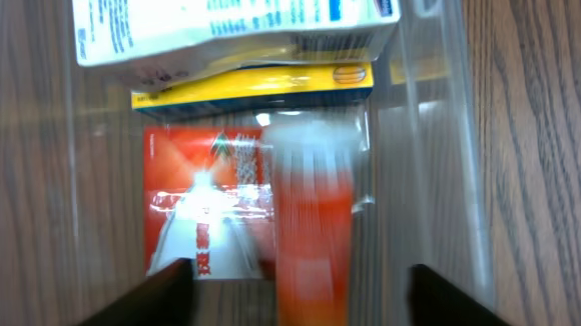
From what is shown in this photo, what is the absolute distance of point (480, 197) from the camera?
0.165 meters

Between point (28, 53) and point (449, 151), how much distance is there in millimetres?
249

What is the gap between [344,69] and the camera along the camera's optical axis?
0.137 metres

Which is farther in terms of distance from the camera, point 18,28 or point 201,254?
point 18,28

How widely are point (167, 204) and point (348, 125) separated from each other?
0.098 metres

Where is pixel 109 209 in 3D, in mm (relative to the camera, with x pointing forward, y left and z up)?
(190, 104, -27)

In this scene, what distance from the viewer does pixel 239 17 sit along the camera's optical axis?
0.347ft

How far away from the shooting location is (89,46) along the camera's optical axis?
111 millimetres

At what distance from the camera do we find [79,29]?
0.364 feet

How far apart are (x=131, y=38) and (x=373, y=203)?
13.1 centimetres

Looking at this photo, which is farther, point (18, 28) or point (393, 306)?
point (18, 28)

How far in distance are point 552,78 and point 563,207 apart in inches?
2.64

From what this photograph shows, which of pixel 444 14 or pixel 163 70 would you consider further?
pixel 444 14

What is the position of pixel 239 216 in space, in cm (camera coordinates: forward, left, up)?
(14.5, 2.2, -2.4)

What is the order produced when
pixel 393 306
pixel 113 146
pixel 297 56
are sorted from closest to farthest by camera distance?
1. pixel 297 56
2. pixel 393 306
3. pixel 113 146

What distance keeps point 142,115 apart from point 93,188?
52 millimetres

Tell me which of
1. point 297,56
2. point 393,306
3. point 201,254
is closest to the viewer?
point 297,56

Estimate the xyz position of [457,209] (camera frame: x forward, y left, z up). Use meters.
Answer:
(0.166, -0.087, -0.024)

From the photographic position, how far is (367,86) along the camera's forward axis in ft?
0.456

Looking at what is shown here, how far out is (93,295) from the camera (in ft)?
0.623

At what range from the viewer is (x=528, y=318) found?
0.529ft

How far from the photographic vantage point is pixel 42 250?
0.195m
